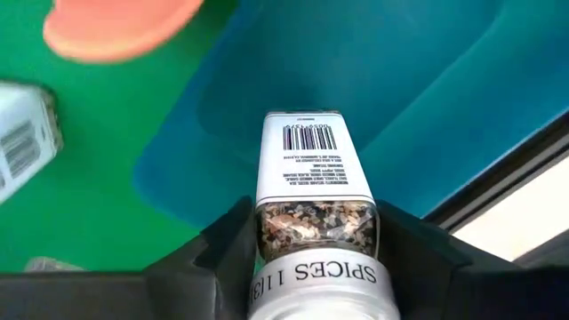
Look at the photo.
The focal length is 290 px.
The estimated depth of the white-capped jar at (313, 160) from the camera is 11 cm.
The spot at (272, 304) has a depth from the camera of 7 cm.
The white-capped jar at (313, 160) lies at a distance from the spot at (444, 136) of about 11 cm.
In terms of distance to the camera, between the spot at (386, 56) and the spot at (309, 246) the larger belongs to the spot at (386, 56).
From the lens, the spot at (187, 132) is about 19 cm away.
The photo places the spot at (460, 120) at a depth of 18 cm.
